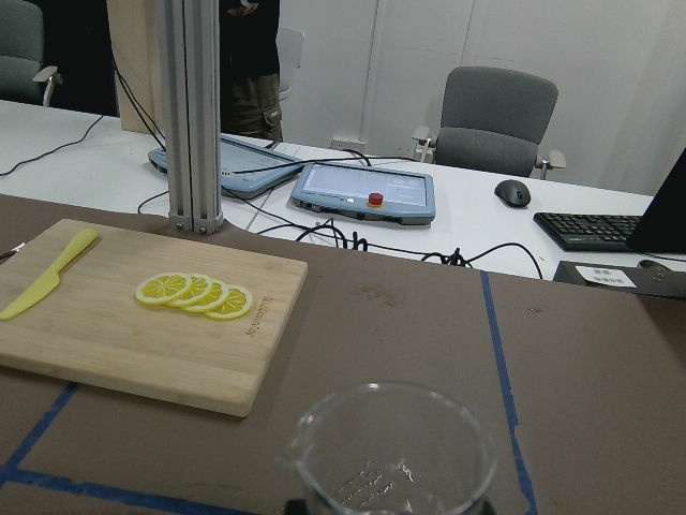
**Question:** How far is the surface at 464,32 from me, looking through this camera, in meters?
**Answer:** about 2.250 meters

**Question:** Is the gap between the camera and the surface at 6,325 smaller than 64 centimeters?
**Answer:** yes

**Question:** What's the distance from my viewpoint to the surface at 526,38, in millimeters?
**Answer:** about 2240 millimeters

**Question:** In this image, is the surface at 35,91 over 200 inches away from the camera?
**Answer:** no

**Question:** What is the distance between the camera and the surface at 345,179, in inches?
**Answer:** about 42.8 inches

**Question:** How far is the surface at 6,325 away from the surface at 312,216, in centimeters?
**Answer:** about 59.3 centimeters

